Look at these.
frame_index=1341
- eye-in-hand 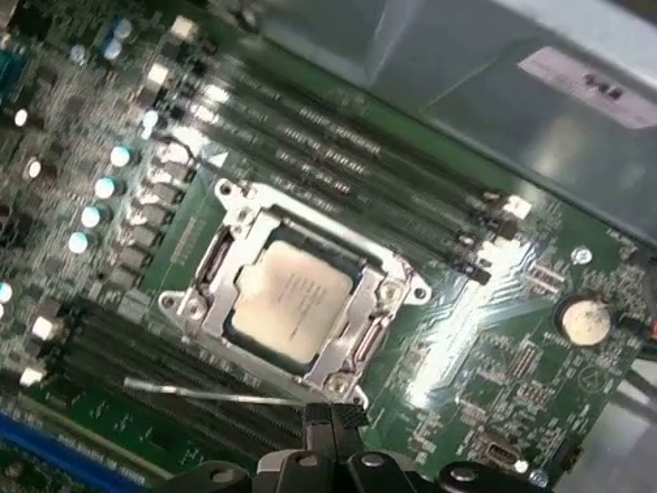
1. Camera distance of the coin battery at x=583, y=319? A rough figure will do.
9 inches.
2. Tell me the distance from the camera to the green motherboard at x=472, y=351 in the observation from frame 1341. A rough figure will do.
9 inches.
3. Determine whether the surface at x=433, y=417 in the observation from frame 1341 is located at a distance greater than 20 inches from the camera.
No.
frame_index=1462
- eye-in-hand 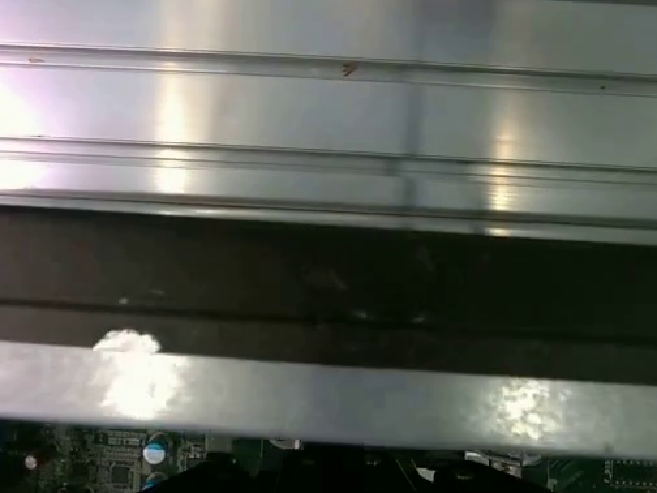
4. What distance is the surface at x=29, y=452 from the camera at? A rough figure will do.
7 inches.
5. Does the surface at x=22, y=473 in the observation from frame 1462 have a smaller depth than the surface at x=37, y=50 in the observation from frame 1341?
Yes.
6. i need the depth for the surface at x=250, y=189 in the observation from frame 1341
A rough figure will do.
9 inches.
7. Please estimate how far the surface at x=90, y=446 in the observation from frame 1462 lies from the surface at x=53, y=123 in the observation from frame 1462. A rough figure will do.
5 inches.
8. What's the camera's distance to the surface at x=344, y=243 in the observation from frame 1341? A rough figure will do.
9 inches.
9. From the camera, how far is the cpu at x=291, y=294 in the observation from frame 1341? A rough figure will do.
9 inches.
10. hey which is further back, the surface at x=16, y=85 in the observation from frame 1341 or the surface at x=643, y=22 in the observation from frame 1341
The surface at x=16, y=85 in the observation from frame 1341.
